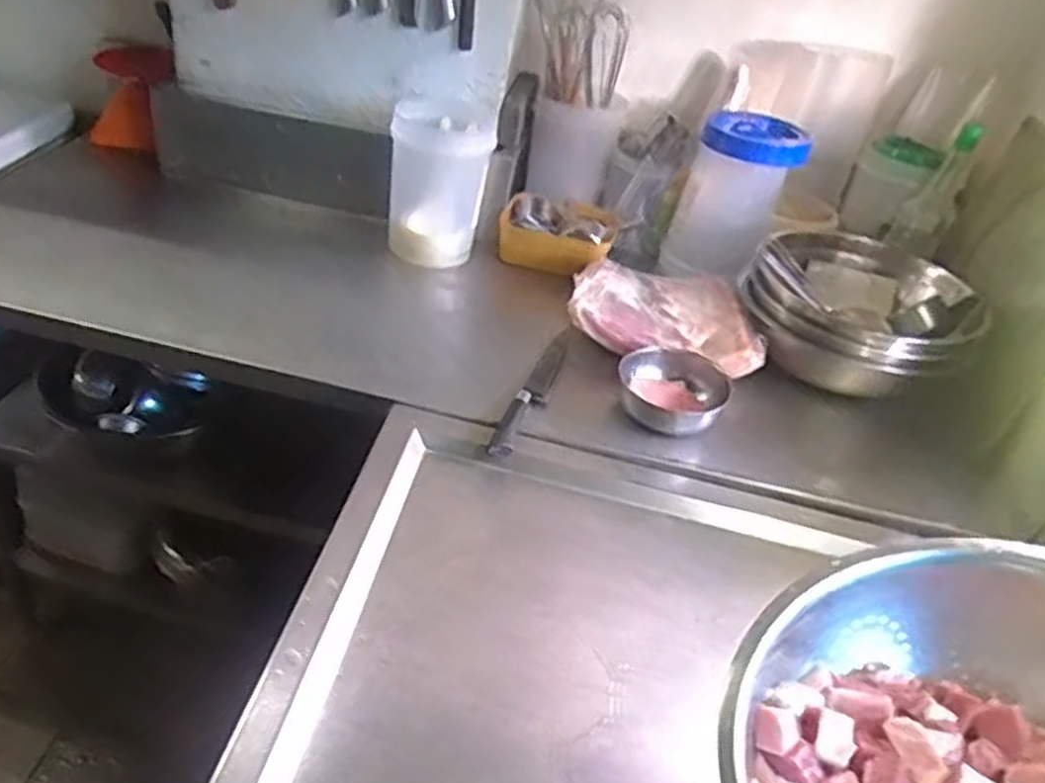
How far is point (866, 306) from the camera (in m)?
1.16
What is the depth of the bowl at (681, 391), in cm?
108.1
